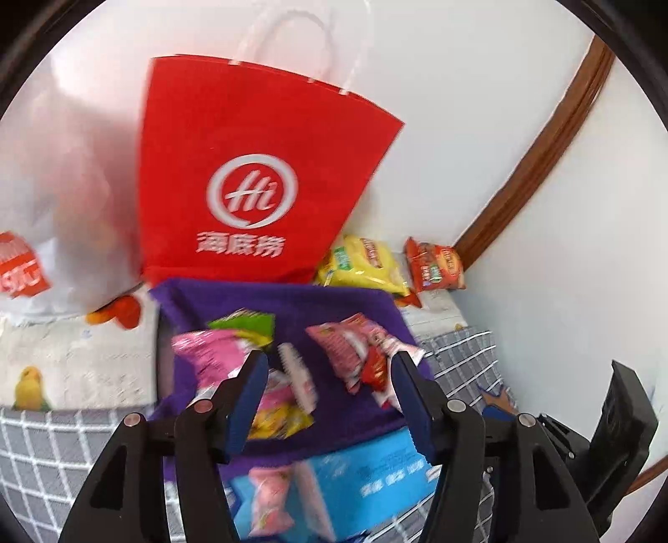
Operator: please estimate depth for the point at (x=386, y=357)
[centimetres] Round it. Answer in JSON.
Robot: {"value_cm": 32}
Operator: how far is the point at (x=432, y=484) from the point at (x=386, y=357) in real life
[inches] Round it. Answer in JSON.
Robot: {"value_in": 7}
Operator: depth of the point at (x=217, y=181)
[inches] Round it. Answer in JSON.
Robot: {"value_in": 8}
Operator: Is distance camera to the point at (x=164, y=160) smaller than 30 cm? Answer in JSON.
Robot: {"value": true}
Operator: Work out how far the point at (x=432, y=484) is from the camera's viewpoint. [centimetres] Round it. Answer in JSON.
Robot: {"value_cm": 20}
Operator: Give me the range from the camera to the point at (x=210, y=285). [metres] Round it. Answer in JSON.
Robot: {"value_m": 0.28}
